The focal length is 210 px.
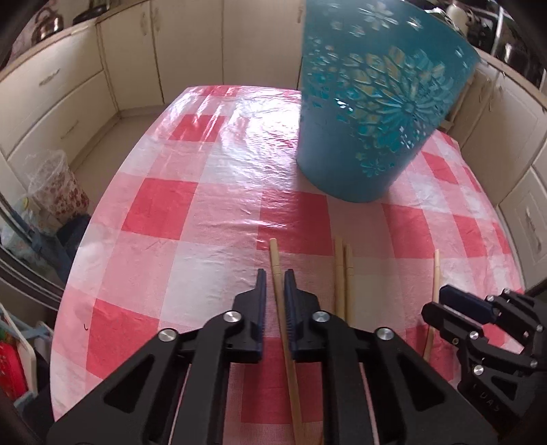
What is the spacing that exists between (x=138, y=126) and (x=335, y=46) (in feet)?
4.14

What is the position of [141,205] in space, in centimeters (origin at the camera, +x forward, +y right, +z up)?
(14.9, -10.8, 1.4)

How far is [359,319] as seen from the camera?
11.8cm

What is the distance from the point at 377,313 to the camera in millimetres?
121

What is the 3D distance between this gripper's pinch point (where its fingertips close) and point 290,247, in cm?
2.6

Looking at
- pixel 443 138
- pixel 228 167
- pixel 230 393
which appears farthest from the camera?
pixel 443 138

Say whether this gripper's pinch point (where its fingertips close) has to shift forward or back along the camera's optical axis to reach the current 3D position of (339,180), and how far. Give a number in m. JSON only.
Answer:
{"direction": "forward", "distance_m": 0.027}

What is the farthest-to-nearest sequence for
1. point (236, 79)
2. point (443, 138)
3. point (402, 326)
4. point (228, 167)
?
point (236, 79), point (443, 138), point (228, 167), point (402, 326)

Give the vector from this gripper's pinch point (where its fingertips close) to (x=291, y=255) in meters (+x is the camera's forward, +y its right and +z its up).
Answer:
(0.011, 0.013, 0.013)

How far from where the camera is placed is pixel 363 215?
0.17m

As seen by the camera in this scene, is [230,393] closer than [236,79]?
Yes

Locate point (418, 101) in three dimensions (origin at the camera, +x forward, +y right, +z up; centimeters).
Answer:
(8.2, 8.2, 6.8)

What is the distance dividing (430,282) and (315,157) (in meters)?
0.14

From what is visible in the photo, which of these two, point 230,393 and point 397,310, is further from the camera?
point 397,310

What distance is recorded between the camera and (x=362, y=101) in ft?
0.32

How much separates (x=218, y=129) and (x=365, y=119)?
0.16m

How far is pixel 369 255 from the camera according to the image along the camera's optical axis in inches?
5.76

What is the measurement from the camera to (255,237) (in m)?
0.15

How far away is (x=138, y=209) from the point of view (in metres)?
0.15

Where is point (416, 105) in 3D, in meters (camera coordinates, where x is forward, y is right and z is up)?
(0.085, 0.082, 0.066)

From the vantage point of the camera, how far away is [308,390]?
9.2 cm

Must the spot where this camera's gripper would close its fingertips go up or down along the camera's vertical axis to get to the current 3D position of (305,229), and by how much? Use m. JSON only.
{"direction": "up", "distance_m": 0.030}

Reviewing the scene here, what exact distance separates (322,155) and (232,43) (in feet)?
3.11

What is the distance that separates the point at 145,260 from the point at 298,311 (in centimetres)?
10.8

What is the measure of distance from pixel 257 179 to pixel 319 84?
9.4cm

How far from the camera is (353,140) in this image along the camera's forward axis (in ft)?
0.40

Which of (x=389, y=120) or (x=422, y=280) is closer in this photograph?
(x=389, y=120)
